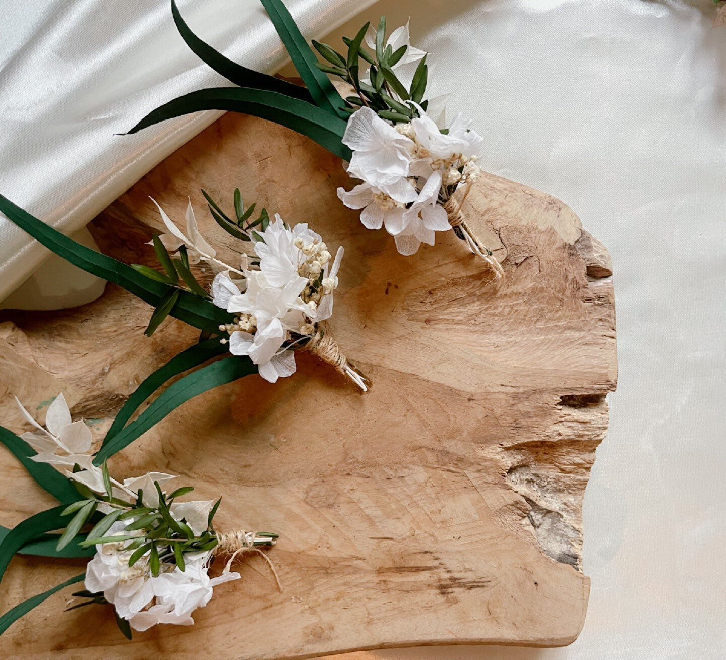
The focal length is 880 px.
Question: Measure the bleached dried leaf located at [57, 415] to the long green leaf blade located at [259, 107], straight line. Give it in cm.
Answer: 15.2cm

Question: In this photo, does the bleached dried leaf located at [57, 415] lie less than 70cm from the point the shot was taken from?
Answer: Yes

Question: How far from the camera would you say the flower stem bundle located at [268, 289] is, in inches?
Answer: 13.7in

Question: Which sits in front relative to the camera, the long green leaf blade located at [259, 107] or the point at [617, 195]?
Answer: The long green leaf blade located at [259, 107]

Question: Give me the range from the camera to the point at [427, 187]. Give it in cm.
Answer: 35.6cm

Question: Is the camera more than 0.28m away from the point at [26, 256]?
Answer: Yes

